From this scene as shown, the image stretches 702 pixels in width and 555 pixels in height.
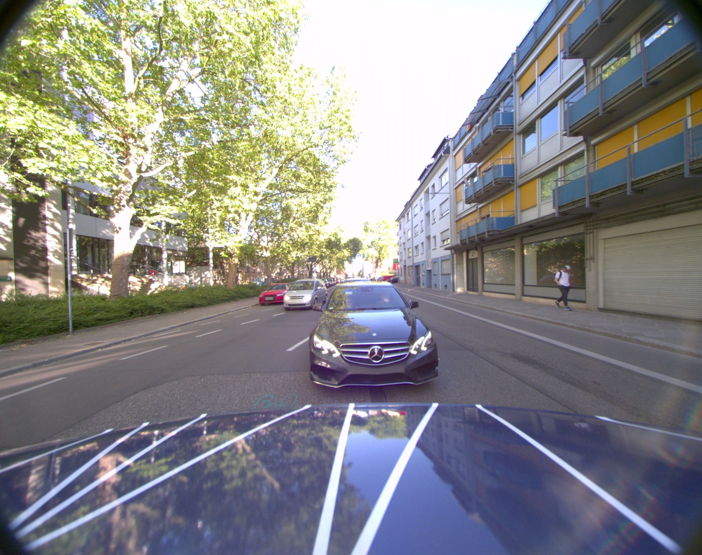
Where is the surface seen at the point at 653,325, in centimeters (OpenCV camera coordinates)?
(870, 130, 713)

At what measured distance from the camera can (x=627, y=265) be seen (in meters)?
7.91

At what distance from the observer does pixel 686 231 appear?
257 inches

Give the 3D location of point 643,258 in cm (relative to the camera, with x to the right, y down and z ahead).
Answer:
(880, -65, 746)

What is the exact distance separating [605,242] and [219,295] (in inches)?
773

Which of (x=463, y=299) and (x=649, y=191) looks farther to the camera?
(x=463, y=299)

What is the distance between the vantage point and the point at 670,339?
576 cm

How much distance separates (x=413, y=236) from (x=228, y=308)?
28156mm

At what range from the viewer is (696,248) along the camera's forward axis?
630 centimetres

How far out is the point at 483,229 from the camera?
45.5 feet

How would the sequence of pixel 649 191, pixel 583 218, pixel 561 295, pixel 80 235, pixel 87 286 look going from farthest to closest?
pixel 80 235 → pixel 87 286 → pixel 561 295 → pixel 583 218 → pixel 649 191

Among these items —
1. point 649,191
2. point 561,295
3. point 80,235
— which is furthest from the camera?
point 80,235

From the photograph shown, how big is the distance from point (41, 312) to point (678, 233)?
18433 millimetres

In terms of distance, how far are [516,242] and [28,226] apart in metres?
25.4

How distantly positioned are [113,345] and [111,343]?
256mm

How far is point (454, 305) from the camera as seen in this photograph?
1422 cm

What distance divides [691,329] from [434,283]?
20.7 meters

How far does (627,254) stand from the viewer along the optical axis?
312 inches

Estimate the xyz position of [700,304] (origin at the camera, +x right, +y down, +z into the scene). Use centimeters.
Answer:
(884, 60, 625)

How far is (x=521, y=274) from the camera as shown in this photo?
12826 millimetres

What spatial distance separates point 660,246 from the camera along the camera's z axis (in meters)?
7.05

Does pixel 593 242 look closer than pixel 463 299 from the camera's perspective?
Yes

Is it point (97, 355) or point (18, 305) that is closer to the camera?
point (97, 355)
